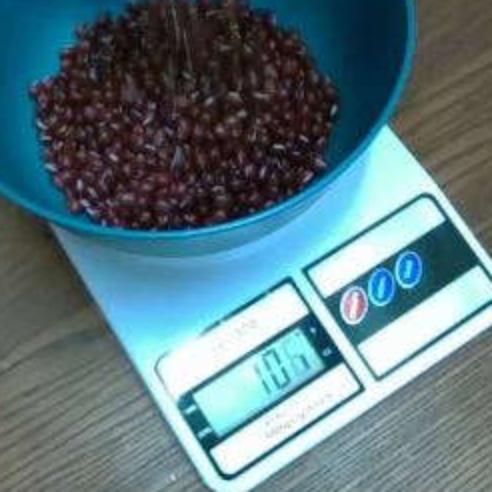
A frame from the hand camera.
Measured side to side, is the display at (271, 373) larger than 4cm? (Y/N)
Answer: N.
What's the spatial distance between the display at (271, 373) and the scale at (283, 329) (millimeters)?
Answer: 19mm.
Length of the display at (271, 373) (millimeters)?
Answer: 52mm.
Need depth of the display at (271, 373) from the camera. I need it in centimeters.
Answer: 26.4cm.
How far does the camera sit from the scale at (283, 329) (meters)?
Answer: 0.269m.
